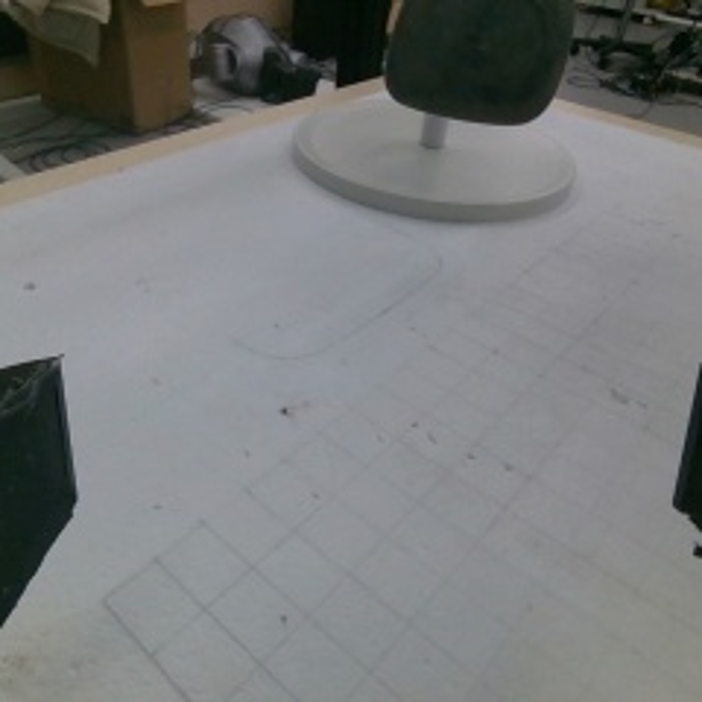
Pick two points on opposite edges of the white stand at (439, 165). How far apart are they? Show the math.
Actual size ≈ 19.4 cm
Endpoints: (295, 138), (568, 190)
Apparent size = sqrt((568 - 295)^2 + (190 - 138)^2) = 278 px
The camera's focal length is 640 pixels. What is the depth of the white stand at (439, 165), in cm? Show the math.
Distance = focal length * actual size / apparent size = 640 * 19.4 / 278 = 44.7 cm
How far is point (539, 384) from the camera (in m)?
0.280
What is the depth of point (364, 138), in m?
0.475
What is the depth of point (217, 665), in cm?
17.7
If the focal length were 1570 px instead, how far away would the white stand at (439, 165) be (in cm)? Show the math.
Distance = focal length * actual size / apparent size = 1570 * 19.4 / 278 = 109.6 cm
